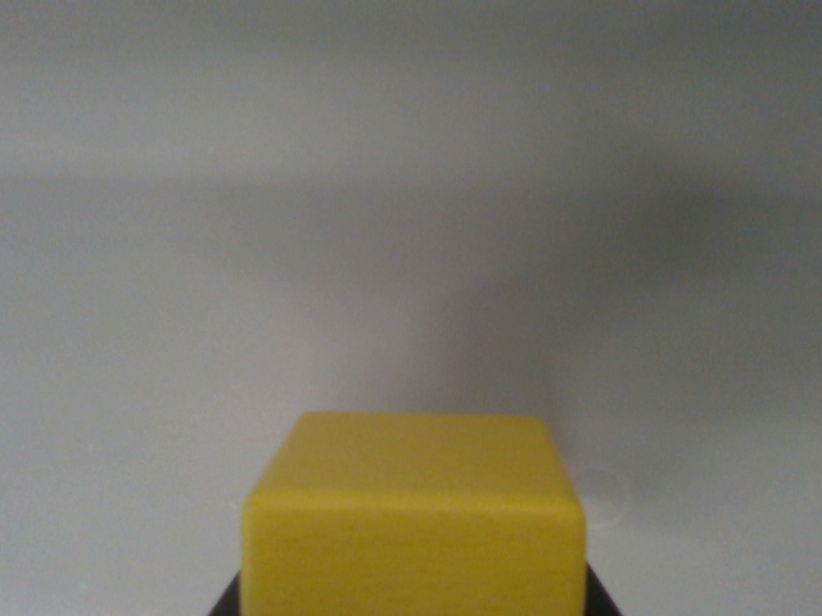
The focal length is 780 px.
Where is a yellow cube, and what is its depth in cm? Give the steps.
Location: (412, 520)
Opposite edges: (243, 513), (582, 513)
Apparent span = 582 - 243 = 339 px
True span ~ 4.2 cm
Distance = focal length * true span / apparent span = 780 * 4.2 / 339 = 9.7 cm
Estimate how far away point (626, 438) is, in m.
0.167
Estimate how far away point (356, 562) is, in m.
0.097
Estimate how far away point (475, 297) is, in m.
0.165
